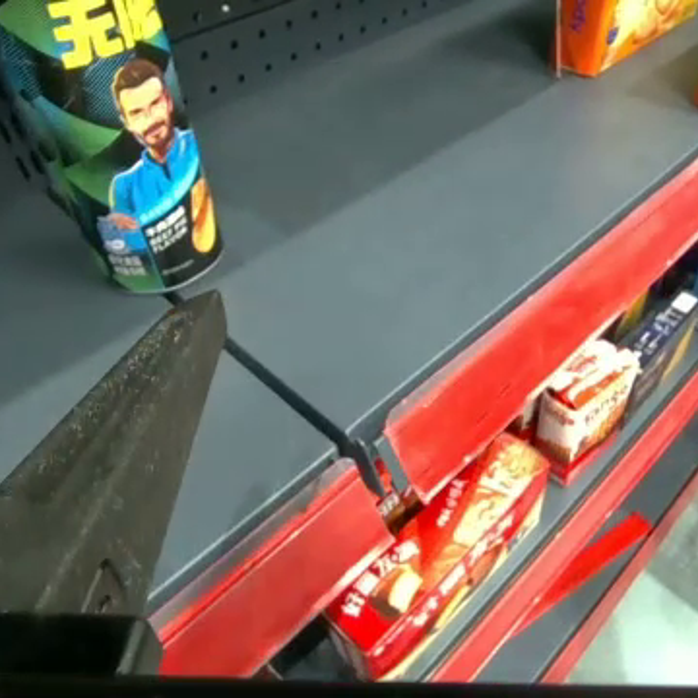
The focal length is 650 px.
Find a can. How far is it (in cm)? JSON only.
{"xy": [86, 57], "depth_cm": 24.7}
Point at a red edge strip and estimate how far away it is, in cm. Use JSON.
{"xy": [245, 619], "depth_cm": 23.8}
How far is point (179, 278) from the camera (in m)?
0.33
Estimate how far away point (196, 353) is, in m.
0.11
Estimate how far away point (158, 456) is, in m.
0.10
